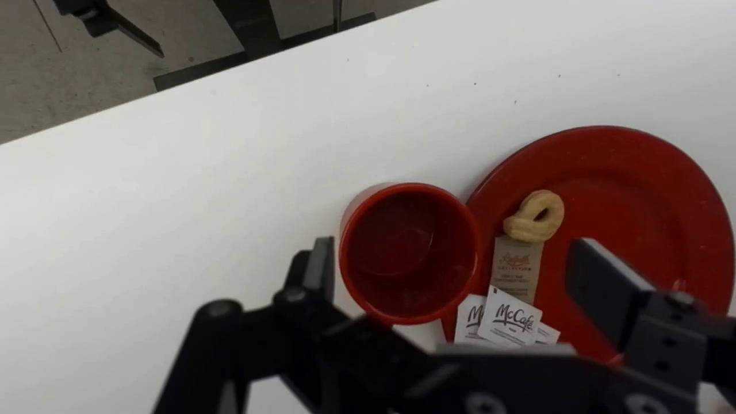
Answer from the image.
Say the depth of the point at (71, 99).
1182 mm
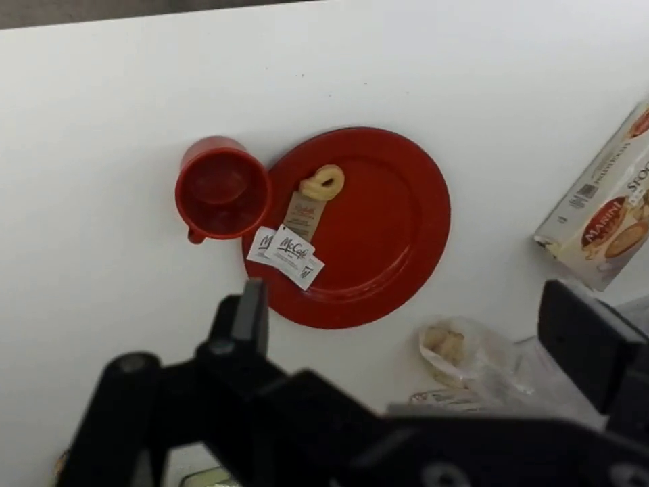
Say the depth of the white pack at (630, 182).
587 mm
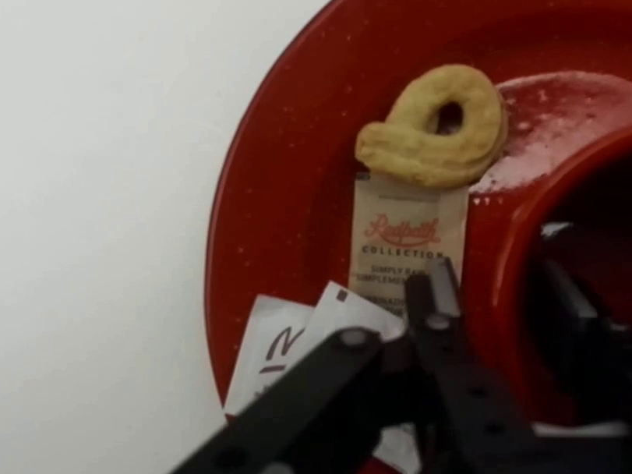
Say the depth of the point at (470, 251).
204 mm
